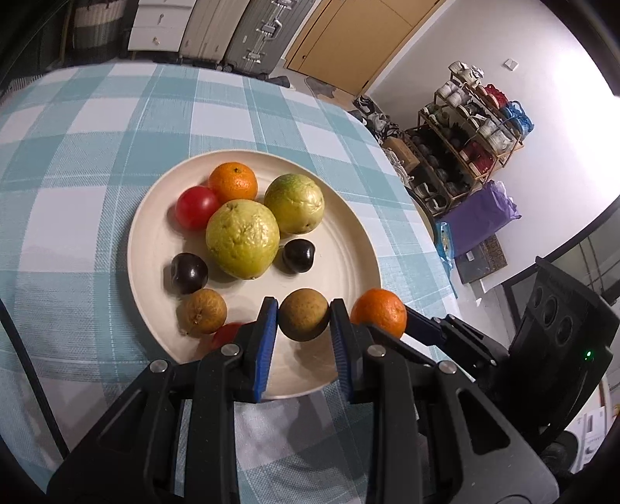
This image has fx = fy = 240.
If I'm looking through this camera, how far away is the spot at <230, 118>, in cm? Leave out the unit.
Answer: 25.6
